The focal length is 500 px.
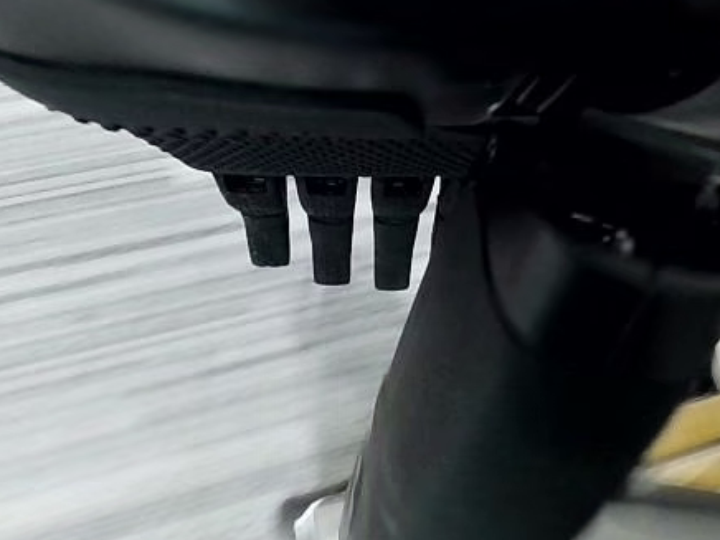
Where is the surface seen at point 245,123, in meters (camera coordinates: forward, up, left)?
(0.063, 0.019, 0.014)

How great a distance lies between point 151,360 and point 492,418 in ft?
1.691

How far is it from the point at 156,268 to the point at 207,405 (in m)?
0.153

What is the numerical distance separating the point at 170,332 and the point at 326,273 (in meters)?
0.395

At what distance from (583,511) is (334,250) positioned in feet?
0.359

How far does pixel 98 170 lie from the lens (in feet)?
1.805

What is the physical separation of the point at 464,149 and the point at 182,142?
0.129 ft

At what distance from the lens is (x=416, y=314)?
0.078m

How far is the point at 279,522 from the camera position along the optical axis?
1.650 feet

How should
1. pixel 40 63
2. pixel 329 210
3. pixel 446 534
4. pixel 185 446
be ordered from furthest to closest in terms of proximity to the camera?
1. pixel 185 446
2. pixel 329 210
3. pixel 446 534
4. pixel 40 63

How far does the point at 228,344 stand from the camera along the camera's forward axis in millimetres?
528

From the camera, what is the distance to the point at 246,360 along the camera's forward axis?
527mm

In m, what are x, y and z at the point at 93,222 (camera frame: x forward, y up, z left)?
(0.540, 0.051, 0.282)

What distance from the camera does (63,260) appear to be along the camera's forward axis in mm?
532

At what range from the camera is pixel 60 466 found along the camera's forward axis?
0.499 meters

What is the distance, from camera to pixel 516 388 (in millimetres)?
62

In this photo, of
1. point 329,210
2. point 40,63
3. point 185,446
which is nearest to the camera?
point 40,63

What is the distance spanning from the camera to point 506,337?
0.196ft

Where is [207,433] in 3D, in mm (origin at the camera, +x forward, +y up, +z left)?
(513, -164, 154)

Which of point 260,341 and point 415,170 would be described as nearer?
point 415,170

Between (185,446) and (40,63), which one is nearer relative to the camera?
(40,63)

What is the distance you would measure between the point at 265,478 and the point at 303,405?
0.078 meters
